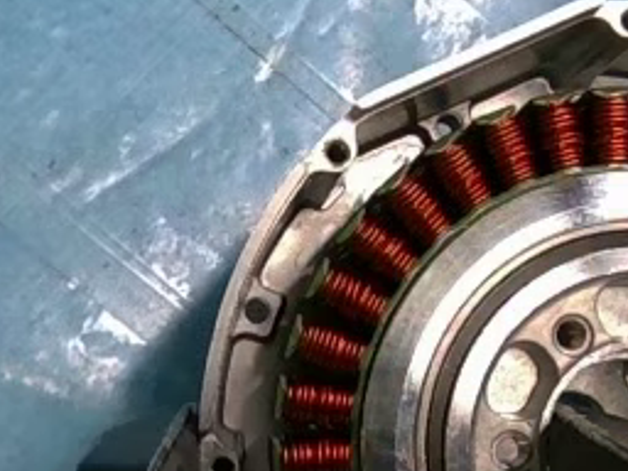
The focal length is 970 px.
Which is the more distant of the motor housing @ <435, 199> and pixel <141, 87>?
pixel <141, 87>
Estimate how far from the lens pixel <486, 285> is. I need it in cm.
10.8
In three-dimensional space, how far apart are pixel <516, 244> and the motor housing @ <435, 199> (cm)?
1.0
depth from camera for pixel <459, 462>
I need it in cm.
10.4
